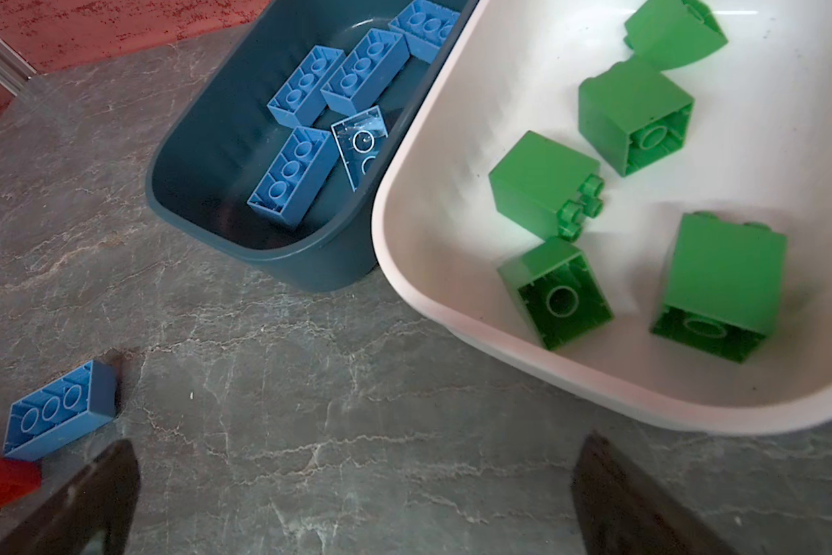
Splitting the image with a vertical line between the blue brick seen at column 69, row 407 and the green lego seen at column 721, row 299, is the blue brick seen at column 69, row 407 in the left or right part?
left
Sorting objects by depth in ascending order, with depth measured from the camera, which comes last, the green lego seen at column 721, row 299 or the blue brick seen at column 69, row 407?
the blue brick
If the blue brick seen at column 69, row 407 and the green lego seen at column 721, row 299 were swept leftward together in the camera's view, which of the blue brick seen at column 69, row 407 or the green lego seen at column 721, row 299 would be at the back, liable to be bumped from behind?
the green lego
